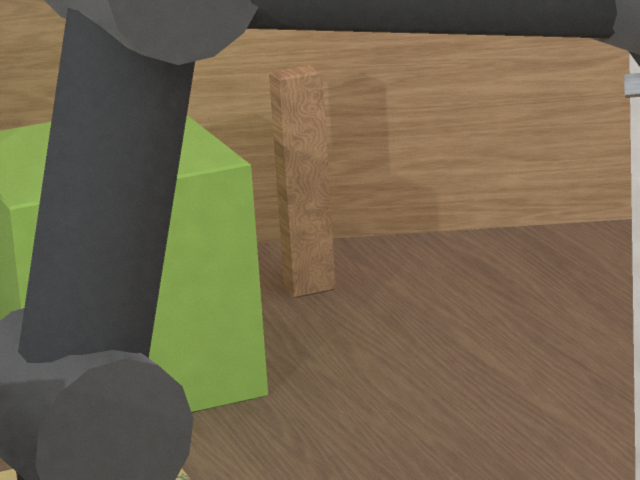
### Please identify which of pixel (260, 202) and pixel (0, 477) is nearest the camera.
Pixel (0, 477).

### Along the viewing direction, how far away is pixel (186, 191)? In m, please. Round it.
~3.6 metres.

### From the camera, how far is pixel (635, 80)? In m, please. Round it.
~1.6 metres.

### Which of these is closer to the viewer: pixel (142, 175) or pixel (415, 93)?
Pixel (142, 175).

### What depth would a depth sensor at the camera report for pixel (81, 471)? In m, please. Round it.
~1.4 metres.

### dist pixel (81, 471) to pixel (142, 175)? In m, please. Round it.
~0.2 metres.

